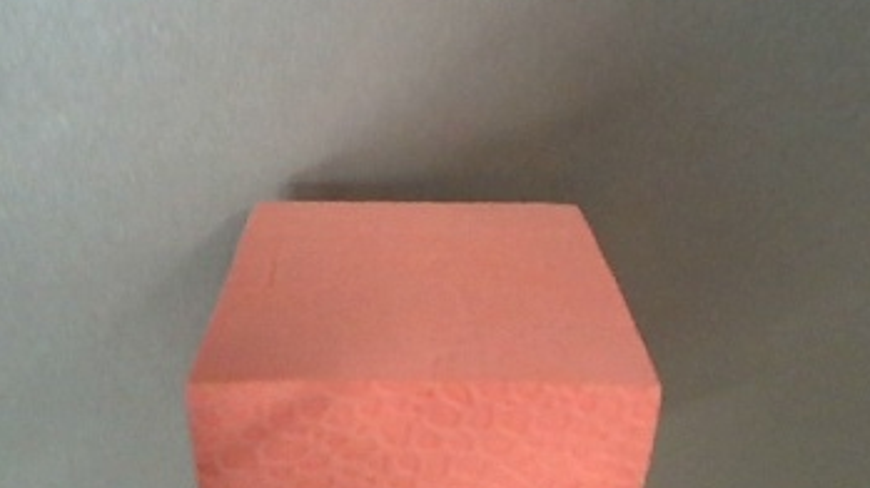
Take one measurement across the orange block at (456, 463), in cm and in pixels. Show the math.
Actual span: about 5.8 cm
Endpoints: (198, 473), (649, 457)
Span in pixels = sqrt((649 - 198)^2 + (473 - 457)^2) = 451 px
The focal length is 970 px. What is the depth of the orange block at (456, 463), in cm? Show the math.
Distance from the camera = focal length * actual span / span in pixels = 970 * 5.8 / 451 = 12.5 cm
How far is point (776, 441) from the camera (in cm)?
21.1
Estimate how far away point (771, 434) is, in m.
0.21
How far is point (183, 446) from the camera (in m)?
0.20
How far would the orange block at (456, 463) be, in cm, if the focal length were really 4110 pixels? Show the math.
Distance from the camera = focal length * actual span / span in pixels = 4110 * 5.8 / 451 = 52.9 cm
